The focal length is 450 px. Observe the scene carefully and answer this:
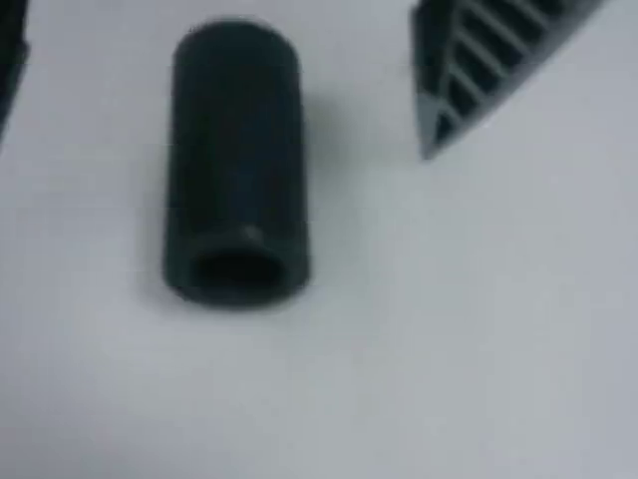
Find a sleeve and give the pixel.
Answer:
(236, 161)

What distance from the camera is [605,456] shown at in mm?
199
